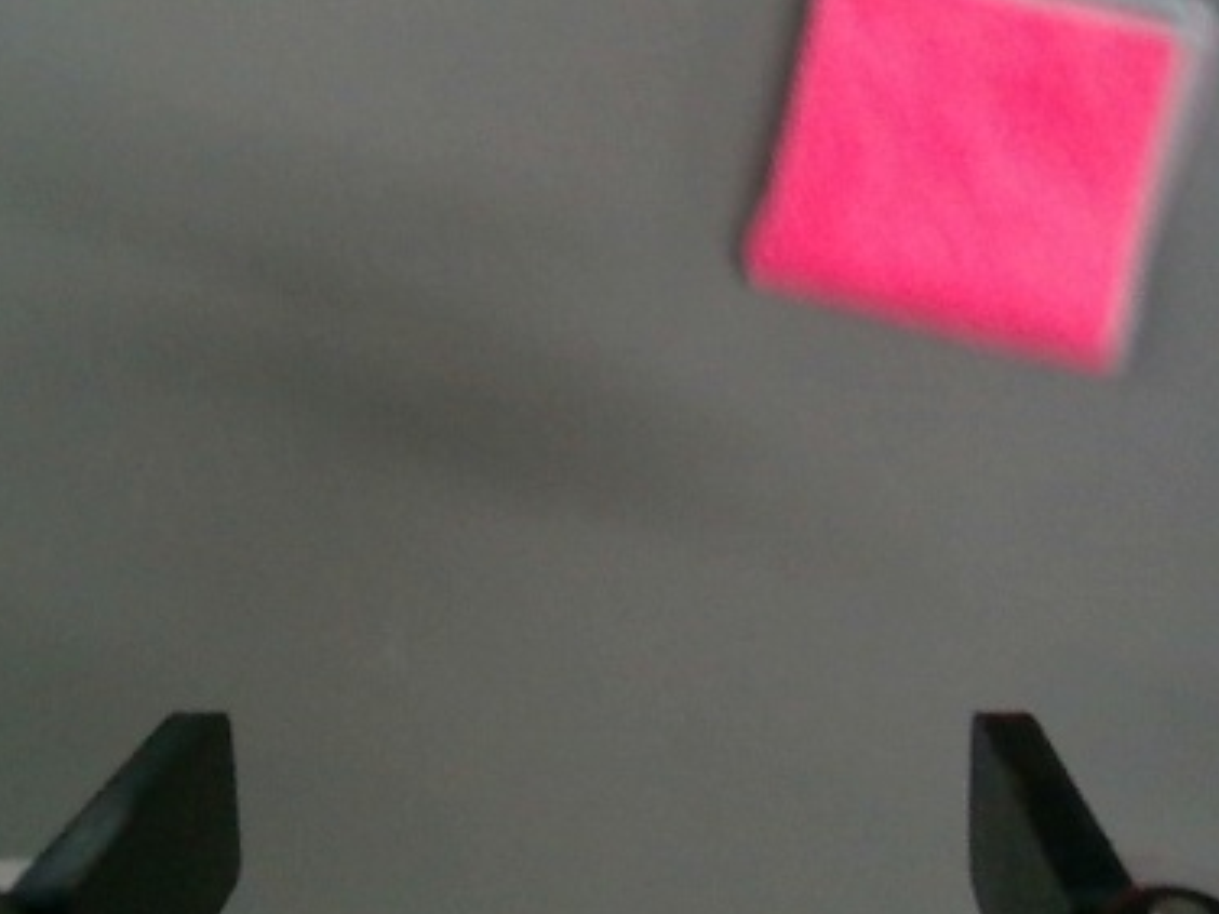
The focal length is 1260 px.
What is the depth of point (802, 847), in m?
0.471
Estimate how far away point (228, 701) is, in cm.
48.6
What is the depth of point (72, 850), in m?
0.119
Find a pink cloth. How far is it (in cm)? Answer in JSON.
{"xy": [980, 137], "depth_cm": 39.2}
